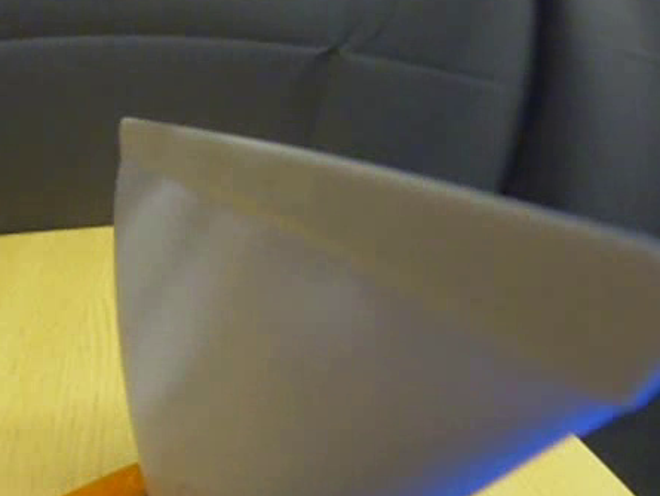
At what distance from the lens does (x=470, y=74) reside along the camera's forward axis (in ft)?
1.54

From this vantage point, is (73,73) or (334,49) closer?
(73,73)

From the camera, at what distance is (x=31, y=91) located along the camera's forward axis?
296 mm

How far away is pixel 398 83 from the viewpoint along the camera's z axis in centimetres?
44.2

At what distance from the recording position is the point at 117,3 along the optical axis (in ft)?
0.92

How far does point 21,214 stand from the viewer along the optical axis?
1.186ft

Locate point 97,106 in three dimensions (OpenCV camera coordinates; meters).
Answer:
(-0.192, -0.149, 0.335)

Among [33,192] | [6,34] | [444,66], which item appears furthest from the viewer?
[444,66]

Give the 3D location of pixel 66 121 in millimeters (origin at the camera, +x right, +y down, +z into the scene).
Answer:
(-220, -137, 328)

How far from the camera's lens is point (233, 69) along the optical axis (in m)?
0.37

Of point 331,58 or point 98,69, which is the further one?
point 331,58

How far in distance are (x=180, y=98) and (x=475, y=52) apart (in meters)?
0.34

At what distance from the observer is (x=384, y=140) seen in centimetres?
48.4

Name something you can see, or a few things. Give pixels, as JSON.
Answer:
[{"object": "tube", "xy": [321, 392]}]

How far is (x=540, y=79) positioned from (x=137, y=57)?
485mm

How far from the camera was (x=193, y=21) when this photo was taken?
322 mm

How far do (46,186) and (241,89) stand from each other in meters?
0.21

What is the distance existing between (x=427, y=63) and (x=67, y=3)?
0.36 meters
